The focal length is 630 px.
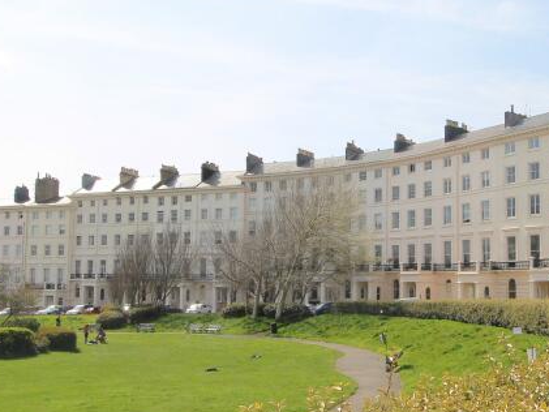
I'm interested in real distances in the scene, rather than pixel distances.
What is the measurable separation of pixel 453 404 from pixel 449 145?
7073 centimetres

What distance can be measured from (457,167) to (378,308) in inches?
1118

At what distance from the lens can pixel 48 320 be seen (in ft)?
214

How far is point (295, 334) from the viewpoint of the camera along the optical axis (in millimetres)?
46731

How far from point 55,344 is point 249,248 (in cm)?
2697

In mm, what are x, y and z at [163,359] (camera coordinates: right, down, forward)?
(-4909, 7000, 28382)

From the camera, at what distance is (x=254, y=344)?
1426 inches

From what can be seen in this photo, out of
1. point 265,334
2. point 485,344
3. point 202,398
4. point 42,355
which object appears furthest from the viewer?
point 265,334

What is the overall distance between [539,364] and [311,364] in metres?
19.6

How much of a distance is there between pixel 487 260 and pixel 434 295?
7.65 meters

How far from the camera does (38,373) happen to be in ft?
77.8

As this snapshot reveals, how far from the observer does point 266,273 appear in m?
57.2

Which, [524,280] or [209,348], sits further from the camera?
[524,280]

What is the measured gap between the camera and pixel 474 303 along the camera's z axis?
121 feet

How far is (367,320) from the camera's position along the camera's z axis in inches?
1750

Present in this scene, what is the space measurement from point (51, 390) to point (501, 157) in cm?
5692

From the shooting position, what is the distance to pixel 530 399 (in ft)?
14.6

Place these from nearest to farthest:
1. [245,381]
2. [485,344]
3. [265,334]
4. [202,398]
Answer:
[202,398] < [245,381] < [485,344] < [265,334]

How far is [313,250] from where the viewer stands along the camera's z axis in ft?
185

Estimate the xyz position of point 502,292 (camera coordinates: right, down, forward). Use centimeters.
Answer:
(2354, 896, 6174)

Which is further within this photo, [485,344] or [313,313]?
[313,313]

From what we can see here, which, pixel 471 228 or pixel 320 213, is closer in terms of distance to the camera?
pixel 320 213

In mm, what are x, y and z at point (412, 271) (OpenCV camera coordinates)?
(16505, 7904, 72378)
